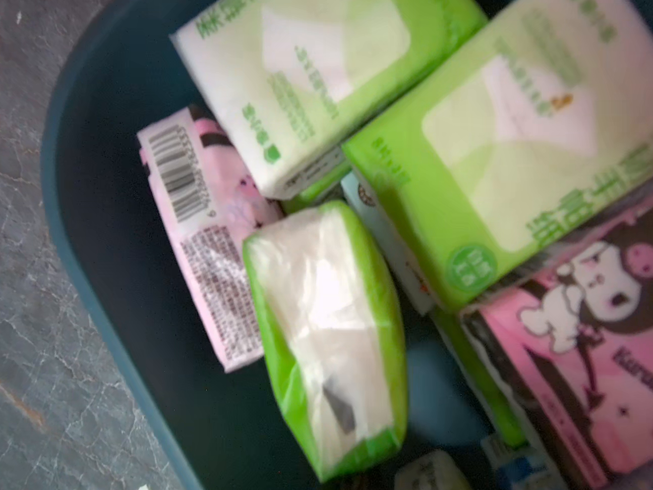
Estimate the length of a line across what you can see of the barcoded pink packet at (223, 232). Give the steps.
Actual span ≈ 3.4 cm
Edges: (174, 253), (280, 210)
Span in pixels = √((280 - 174)² + (253 - 210)²) = 114 px
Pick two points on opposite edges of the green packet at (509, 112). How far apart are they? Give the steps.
Actual span ≈ 5.0 cm
Edges: (463, 45), (584, 221)
Span in pixels = √((584 - 463)² + (221 - 45)²) = 214 px
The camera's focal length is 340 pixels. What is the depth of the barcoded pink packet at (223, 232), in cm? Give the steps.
Depth = focal length × actual span / span in pixels = 340 × 3.4 / 114 = 10.1 cm
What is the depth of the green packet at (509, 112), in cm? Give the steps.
Depth = focal length × actual span / span in pixels = 340 × 5.0 / 214 = 7.9 cm
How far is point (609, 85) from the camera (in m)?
0.080
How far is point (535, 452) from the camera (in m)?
0.111
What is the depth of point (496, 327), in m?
0.086
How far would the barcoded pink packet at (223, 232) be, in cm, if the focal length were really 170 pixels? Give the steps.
Depth = focal length × actual span / span in pixels = 170 × 3.4 / 114 = 5.1 cm
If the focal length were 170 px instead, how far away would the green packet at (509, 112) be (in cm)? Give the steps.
Depth = focal length × actual span / span in pixels = 170 × 5.0 / 214 = 4.0 cm
